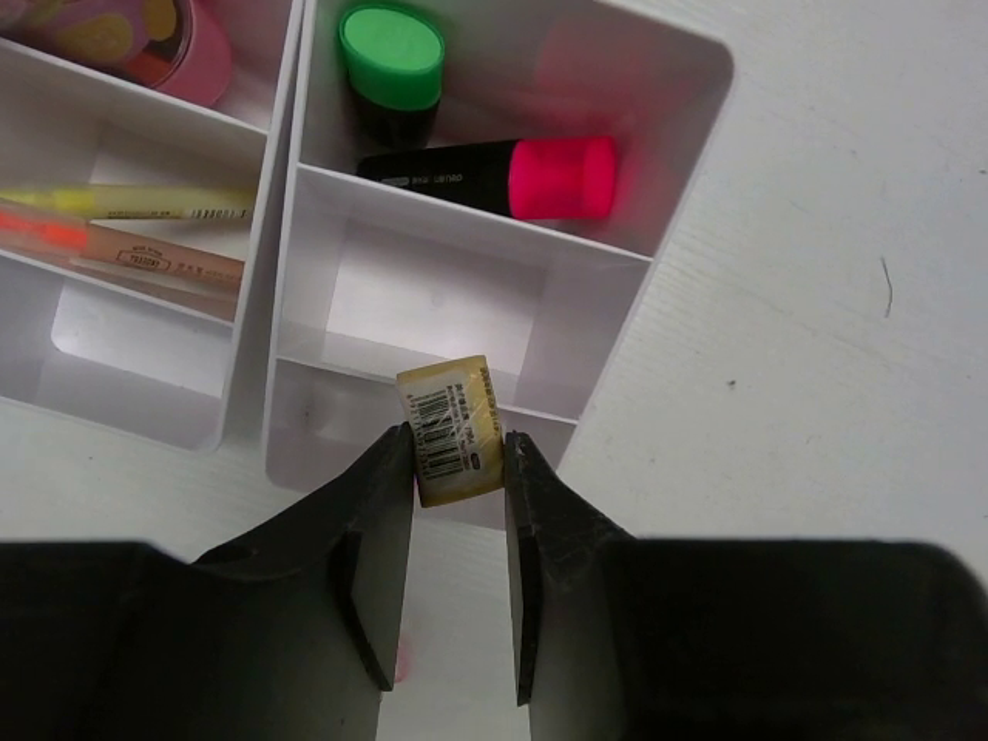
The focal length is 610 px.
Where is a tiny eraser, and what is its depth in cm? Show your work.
Position in the image: (451, 425)
Edges: (440, 364), (468, 497)
Span in pixels = sqrt((468 - 440)^2 + (497 - 364)^2) = 136 px
Actual span ≈ 3.1 cm
Depth = focal length * actual span / span in pixels = 610 * 3.1 / 136 = 13.9 cm
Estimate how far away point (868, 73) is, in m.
0.275
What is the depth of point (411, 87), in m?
0.159
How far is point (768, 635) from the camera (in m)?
0.031
